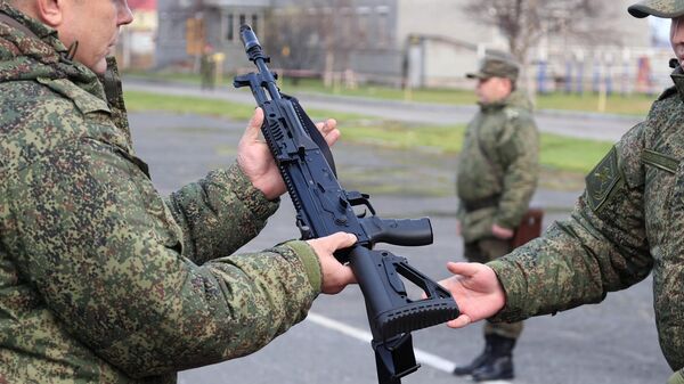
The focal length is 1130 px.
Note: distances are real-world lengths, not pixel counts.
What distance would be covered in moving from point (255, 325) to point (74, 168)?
0.55 metres

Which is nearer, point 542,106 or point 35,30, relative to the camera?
point 35,30

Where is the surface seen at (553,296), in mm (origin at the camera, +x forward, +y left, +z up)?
(3561, -668, -331)

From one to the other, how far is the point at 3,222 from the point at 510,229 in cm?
518

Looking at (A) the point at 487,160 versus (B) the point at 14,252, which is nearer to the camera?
(B) the point at 14,252

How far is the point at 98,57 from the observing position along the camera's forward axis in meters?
2.63

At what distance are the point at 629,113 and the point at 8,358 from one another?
29.9 m

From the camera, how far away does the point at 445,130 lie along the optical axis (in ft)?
78.9

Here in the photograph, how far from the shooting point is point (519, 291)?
3529 millimetres

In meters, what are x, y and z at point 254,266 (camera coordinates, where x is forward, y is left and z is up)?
(2.62, 0.20, -0.17)

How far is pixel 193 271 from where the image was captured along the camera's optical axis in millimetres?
2479

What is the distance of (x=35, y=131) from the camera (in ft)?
7.64

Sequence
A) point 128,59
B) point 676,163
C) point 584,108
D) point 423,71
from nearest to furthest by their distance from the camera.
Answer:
point 676,163 < point 584,108 < point 423,71 < point 128,59

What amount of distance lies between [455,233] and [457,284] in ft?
26.7

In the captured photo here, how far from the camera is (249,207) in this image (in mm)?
3293

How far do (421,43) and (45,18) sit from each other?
43883mm

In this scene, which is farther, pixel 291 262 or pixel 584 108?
pixel 584 108

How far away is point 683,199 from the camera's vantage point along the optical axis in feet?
10.00

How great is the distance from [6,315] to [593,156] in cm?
1773

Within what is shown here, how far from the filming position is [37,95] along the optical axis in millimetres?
2387

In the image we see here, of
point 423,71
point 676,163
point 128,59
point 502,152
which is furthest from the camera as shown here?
point 128,59

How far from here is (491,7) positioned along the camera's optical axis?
36.6 m

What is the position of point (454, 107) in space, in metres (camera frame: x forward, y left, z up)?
(32.91, -3.28, 2.46)
